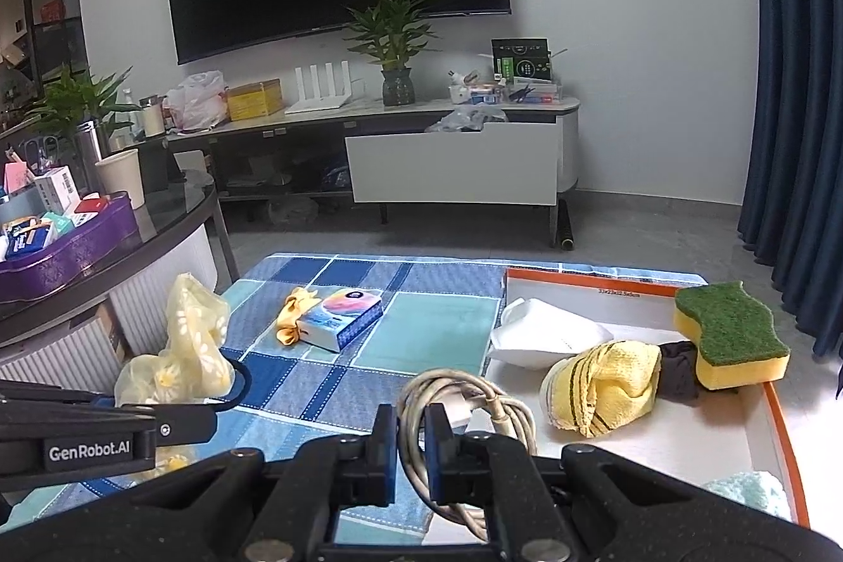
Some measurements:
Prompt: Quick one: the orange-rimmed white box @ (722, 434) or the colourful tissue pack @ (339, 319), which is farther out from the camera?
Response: colourful tissue pack

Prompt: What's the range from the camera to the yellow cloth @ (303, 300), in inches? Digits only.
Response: 18.2

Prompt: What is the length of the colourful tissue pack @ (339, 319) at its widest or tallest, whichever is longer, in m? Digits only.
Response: 0.079

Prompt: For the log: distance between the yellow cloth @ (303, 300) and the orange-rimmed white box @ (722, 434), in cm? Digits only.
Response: 39.2

